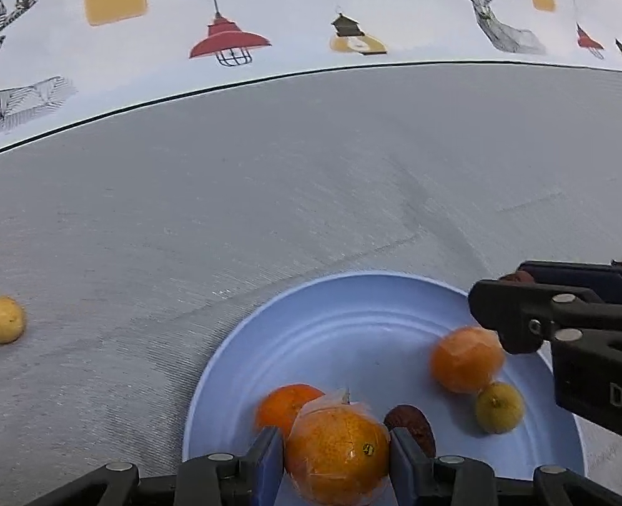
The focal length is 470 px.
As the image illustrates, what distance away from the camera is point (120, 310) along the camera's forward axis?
245 mm

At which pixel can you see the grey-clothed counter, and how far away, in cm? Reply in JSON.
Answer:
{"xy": [228, 208], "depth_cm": 30.1}

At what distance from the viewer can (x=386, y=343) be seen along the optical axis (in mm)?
245

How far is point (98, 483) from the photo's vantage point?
8.2 centimetres

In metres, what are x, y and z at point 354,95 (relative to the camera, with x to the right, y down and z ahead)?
(0.037, -0.144, 0.404)

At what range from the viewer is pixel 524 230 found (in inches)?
12.94

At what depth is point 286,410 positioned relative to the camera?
191 millimetres

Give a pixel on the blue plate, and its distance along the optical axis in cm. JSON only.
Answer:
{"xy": [353, 308], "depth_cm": 24.7}

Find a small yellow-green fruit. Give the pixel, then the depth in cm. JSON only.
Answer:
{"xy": [499, 406], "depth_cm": 21.1}

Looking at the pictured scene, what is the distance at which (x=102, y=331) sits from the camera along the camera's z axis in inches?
9.25

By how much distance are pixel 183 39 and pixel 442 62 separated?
276 mm

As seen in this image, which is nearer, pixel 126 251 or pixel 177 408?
pixel 177 408

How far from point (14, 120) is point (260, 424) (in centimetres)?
33.4

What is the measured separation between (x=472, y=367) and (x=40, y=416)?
8.78 inches

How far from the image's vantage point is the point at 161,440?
202 mm

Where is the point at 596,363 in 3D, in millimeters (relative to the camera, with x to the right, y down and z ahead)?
(63, 23, 87)

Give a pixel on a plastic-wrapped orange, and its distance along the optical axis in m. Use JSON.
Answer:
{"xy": [338, 451], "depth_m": 0.131}

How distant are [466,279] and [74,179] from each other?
0.279 m

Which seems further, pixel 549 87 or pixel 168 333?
pixel 549 87

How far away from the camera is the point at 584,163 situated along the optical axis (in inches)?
16.13

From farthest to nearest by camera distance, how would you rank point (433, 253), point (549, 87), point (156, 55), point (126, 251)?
point (549, 87), point (156, 55), point (433, 253), point (126, 251)
